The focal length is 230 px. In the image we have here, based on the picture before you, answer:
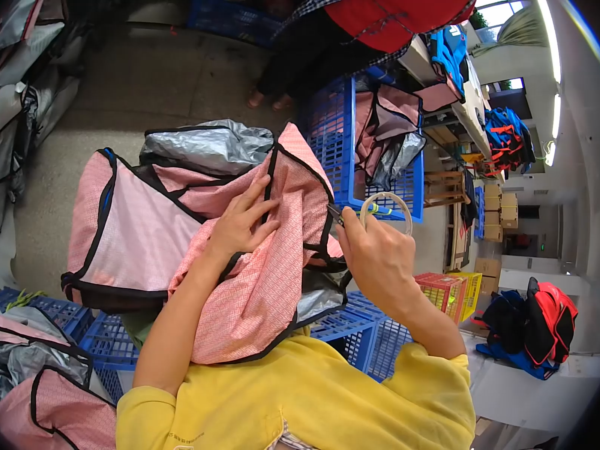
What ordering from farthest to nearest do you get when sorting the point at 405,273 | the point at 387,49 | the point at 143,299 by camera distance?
the point at 387,49
the point at 143,299
the point at 405,273

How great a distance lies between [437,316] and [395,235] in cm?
14.4

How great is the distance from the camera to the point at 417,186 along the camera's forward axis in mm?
1167

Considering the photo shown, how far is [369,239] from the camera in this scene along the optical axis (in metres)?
0.258

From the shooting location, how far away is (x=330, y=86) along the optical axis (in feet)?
3.344

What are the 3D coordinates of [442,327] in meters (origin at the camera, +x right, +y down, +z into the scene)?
(0.212, 0.150, 0.266)

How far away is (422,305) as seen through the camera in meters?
0.258

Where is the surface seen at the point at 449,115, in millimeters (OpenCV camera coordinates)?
(1457, -1032, 1675)

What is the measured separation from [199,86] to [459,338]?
54.71 inches

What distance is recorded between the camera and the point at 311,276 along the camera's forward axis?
1.503 ft

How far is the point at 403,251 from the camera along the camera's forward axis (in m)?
0.254

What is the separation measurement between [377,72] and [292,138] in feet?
3.338

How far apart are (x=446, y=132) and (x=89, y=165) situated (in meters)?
2.445

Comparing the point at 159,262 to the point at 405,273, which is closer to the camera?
the point at 405,273

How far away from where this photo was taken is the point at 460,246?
237.1 centimetres

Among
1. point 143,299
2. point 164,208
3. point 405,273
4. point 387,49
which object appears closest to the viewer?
point 405,273

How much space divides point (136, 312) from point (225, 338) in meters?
0.196

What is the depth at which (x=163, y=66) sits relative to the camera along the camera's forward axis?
33.03 inches

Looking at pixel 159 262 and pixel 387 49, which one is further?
pixel 387 49

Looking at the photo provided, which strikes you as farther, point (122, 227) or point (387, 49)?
point (387, 49)

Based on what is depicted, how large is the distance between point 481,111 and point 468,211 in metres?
1.406

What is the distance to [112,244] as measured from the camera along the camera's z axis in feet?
0.812

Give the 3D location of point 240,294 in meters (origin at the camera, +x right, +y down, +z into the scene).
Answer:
(-0.085, 0.100, 0.312)
